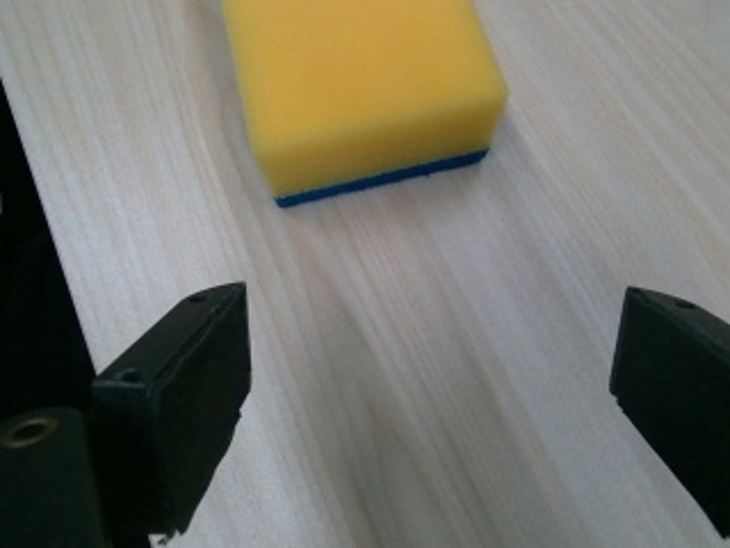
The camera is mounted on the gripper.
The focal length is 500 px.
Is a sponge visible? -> yes
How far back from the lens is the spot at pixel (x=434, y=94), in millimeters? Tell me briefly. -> The depth is 128 mm.
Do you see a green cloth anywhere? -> no
